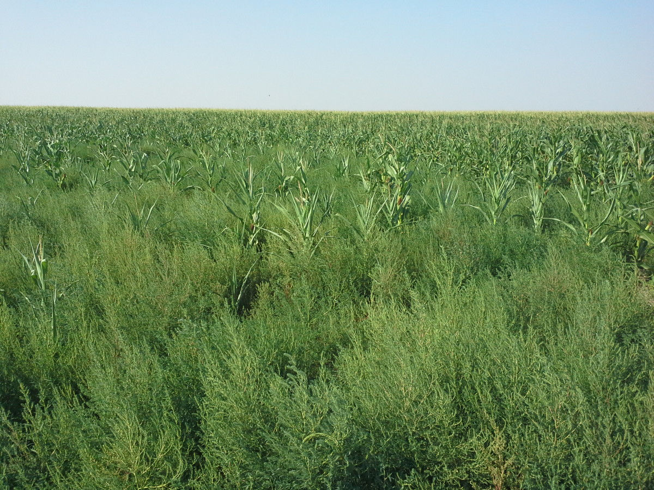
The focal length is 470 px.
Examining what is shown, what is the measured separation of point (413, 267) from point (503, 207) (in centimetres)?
162

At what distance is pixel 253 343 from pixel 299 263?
132 centimetres

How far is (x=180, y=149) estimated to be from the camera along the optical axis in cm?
1202

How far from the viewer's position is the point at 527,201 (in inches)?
237

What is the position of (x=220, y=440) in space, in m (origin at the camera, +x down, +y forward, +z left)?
(0.85, 2.06, 0.46)

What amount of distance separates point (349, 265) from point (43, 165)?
7.48m

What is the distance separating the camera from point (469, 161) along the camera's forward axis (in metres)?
8.43

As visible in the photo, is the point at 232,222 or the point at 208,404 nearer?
the point at 208,404

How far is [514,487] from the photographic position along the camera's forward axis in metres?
1.95

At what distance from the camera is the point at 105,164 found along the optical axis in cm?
918

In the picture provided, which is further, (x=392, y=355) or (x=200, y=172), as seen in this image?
(x=200, y=172)

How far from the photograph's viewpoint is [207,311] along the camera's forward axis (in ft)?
11.9

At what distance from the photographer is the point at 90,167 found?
8.75m

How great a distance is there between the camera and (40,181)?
8.30m

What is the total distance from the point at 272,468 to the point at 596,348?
1.64m

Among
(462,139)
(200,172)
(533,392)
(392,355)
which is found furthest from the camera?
(462,139)

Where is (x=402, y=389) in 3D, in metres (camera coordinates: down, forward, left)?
(0.63, 2.08, -0.33)

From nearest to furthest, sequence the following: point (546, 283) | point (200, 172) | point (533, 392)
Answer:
point (533, 392) < point (546, 283) < point (200, 172)

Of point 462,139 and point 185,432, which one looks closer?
point 185,432

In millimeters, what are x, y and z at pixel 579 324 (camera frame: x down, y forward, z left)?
(429, 2547, -1354)

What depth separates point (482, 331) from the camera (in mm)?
2619

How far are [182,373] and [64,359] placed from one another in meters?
0.82

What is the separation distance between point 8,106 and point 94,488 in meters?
63.3
